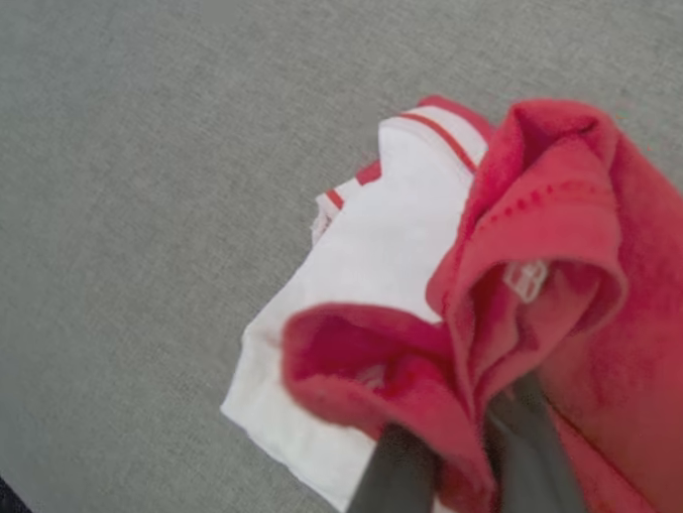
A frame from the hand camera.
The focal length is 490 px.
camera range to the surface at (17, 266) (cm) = 26.6
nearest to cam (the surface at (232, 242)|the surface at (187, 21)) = surface at (232, 242)
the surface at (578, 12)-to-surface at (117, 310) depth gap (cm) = 5.2
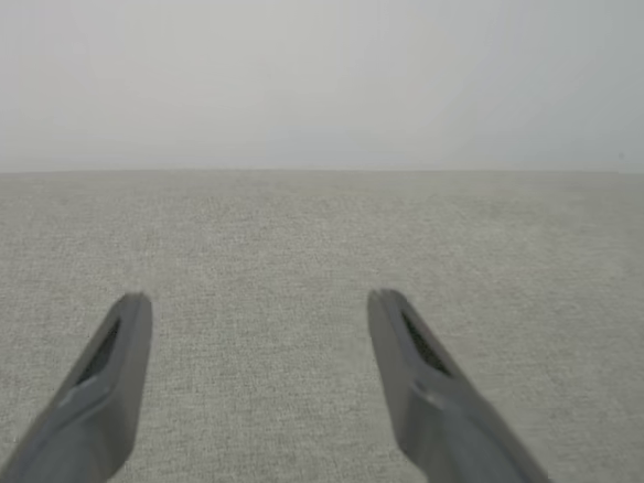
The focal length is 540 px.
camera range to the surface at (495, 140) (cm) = 69.9
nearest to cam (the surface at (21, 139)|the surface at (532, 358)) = surface at (532, 358)
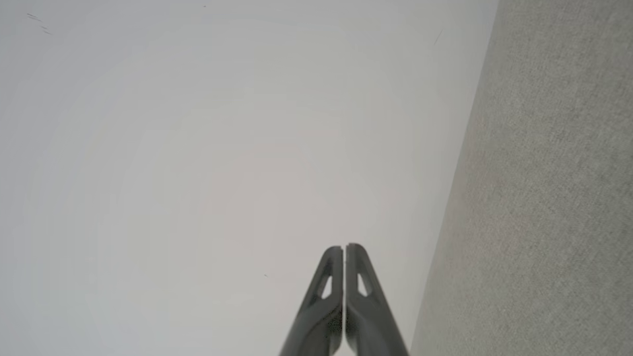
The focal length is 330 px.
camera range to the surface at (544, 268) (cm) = 20.5
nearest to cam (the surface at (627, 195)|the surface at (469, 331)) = surface at (627, 195)
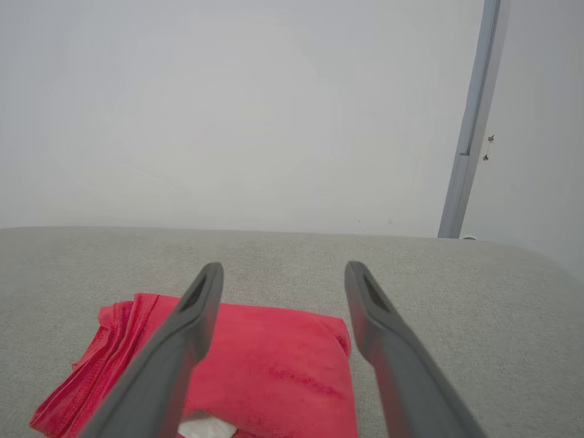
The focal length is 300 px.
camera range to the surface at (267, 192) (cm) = 63.7
